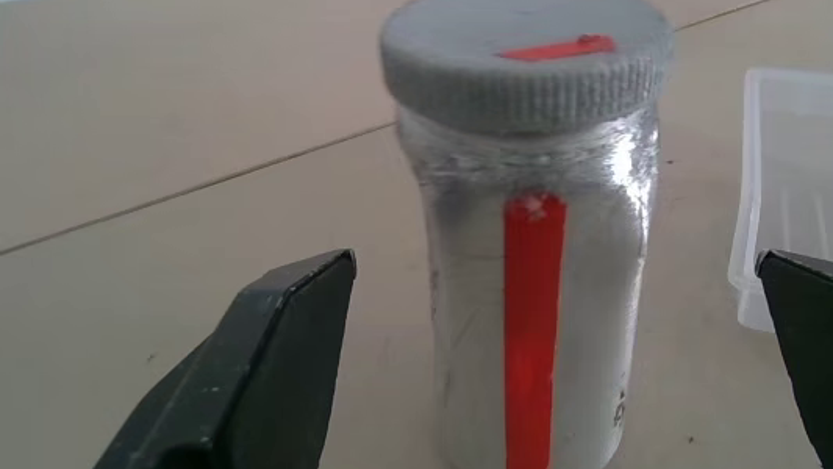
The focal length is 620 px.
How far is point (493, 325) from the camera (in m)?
0.114
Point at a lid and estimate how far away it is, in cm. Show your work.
Location: (505, 53)
Opposite edges: (382, 55), (669, 55)
Span in the image = 669 - 382 = 287 px
Actual span ≈ 4.4 cm
Depth = focal length × actual span / span in the image = 620 × 4.4 / 287 = 9.5 cm
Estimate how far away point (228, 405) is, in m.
0.061
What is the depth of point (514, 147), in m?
0.091
